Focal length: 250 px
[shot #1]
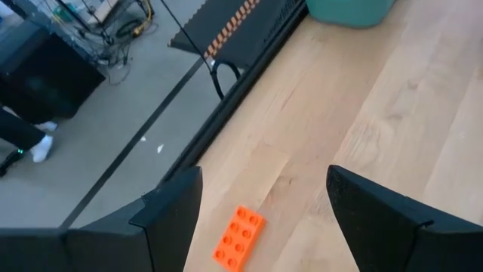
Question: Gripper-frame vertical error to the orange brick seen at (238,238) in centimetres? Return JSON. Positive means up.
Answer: {"up_cm": -13.4}

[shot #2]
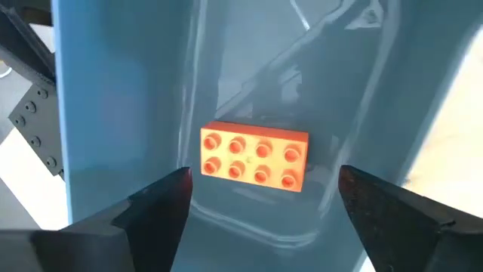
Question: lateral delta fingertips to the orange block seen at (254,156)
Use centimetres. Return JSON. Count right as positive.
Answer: {"right_cm": -0.4}

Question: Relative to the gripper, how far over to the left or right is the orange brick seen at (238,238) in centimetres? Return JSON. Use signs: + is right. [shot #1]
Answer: {"right_cm": -1.6}

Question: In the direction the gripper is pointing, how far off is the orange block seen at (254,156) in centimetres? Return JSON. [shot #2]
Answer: {"value_cm": 2.7}

